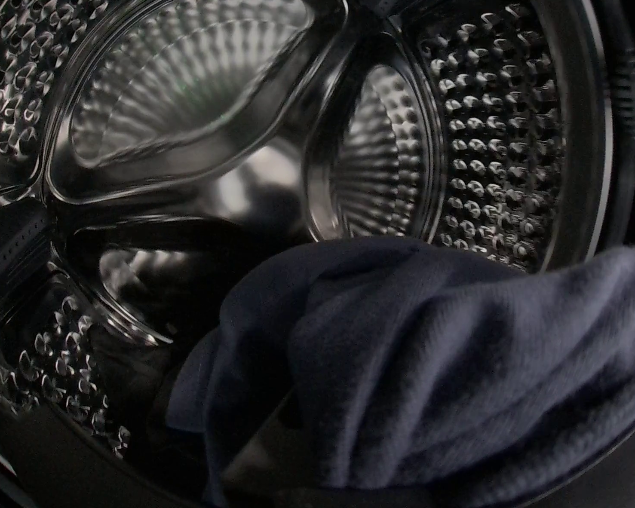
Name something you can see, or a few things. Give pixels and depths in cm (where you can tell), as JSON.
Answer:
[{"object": "shiny perforated drum", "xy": [196, 89], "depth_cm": 15.7}, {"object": "bunched navy cloth", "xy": [454, 362]}]

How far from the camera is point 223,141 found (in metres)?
0.172

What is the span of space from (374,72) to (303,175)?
16.4 cm

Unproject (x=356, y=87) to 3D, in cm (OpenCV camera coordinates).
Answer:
(3.8, -18.2, 20.2)

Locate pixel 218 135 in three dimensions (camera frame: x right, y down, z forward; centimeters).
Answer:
(-8.8, -9.9, 17.0)

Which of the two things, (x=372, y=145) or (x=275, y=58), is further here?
(x=372, y=145)

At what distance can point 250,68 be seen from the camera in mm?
161

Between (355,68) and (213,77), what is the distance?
0.149 m

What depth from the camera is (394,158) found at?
266 mm

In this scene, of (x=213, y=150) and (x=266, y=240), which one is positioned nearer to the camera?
(x=213, y=150)

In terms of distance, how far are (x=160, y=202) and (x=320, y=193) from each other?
155mm

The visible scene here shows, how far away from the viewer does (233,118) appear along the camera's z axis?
0.549 ft

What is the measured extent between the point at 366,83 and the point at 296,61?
3.54 inches

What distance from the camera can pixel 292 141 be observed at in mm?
189

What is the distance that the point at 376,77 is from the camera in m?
0.214

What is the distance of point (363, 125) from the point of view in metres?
0.226

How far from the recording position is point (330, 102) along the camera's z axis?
19.0cm
